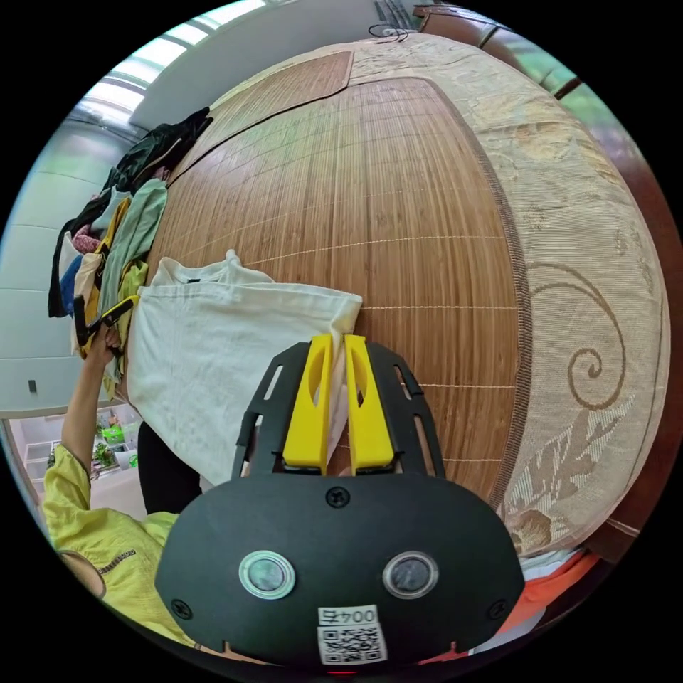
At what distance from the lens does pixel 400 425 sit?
69mm

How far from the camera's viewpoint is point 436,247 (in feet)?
0.515

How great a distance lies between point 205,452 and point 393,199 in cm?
42.9

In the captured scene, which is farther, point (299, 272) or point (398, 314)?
point (299, 272)

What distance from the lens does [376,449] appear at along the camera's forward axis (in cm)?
6.2

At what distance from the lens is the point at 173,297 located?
28.2 centimetres

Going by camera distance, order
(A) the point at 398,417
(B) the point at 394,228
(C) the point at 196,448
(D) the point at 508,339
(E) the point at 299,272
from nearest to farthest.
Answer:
(A) the point at 398,417 → (D) the point at 508,339 → (B) the point at 394,228 → (E) the point at 299,272 → (C) the point at 196,448

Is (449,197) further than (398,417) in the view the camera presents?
Yes

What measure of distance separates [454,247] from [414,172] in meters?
0.105

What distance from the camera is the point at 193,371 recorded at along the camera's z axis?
0.256 metres

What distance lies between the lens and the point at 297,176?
0.698 feet

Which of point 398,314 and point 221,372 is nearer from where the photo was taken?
point 398,314

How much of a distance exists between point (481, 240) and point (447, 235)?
0.107 feet

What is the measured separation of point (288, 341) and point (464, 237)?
0.197m

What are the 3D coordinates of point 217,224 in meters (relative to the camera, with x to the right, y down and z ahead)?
(-0.207, -0.204, 0.261)

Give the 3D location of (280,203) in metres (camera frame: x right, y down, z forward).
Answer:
(-0.079, -0.189, 0.219)

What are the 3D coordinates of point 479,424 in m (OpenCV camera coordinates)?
(0.120, 0.068, 0.139)

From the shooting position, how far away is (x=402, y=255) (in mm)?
168

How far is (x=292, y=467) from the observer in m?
0.059

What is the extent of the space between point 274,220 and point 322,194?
7.0 centimetres

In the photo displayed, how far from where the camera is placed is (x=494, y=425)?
5.23 inches

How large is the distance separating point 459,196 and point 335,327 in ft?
0.610

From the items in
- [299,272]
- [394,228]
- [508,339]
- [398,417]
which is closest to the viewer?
[398,417]
